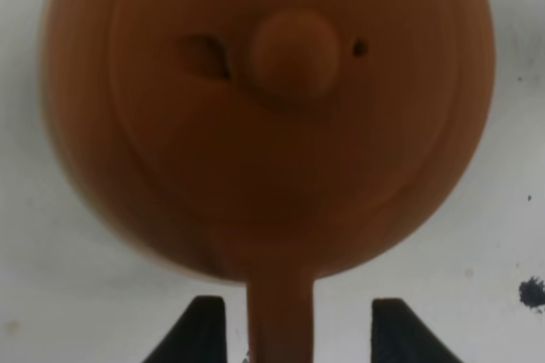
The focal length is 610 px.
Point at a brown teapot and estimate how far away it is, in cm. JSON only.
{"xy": [268, 92], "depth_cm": 9.3}
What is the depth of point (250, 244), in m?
0.104
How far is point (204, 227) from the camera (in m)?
0.103
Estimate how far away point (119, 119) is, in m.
0.098
